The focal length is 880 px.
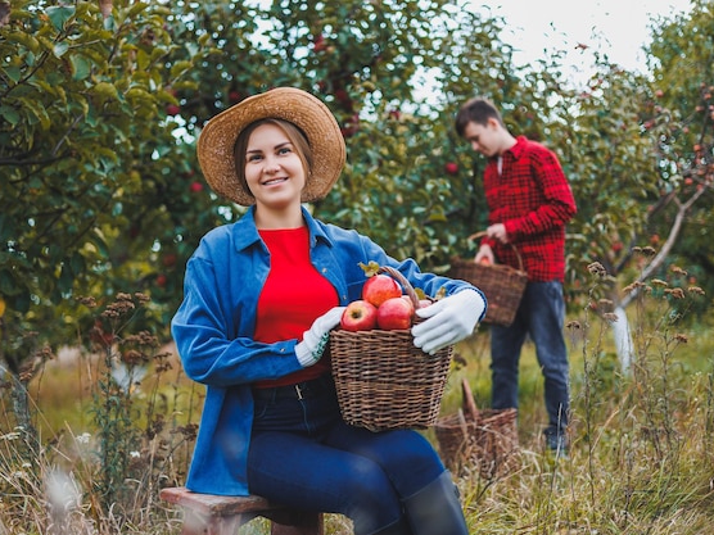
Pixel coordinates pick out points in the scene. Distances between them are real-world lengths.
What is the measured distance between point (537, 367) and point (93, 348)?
10.5 ft

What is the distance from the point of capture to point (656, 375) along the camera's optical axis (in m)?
3.56

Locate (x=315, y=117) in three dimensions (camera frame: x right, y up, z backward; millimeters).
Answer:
(-127, 458, -2679)

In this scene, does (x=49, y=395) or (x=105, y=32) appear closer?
(x=105, y=32)

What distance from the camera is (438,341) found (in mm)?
2172

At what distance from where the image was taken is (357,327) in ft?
7.20

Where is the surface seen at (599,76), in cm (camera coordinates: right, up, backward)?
(154, 122, -562)

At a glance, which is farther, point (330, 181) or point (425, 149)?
point (425, 149)

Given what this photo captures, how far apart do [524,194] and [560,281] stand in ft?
1.60

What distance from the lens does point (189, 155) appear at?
15.3ft

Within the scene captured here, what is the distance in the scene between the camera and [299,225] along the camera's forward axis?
2651 millimetres

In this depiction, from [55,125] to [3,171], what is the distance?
0.30 meters

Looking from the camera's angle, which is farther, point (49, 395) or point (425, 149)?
point (49, 395)

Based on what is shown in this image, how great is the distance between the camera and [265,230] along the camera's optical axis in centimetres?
261

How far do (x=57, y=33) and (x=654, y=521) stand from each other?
8.92 feet

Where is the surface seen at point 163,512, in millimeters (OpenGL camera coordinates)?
(-732, -929, -3326)

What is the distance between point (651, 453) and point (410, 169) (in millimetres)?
2054

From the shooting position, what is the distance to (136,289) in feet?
16.8

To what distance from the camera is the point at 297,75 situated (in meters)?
4.82

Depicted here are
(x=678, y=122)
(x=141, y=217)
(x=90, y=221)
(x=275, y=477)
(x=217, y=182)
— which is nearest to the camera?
(x=275, y=477)

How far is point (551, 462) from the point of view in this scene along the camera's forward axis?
3.87 metres

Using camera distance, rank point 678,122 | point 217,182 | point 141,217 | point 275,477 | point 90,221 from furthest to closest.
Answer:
point 678,122
point 141,217
point 90,221
point 217,182
point 275,477

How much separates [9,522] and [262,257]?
4.31ft
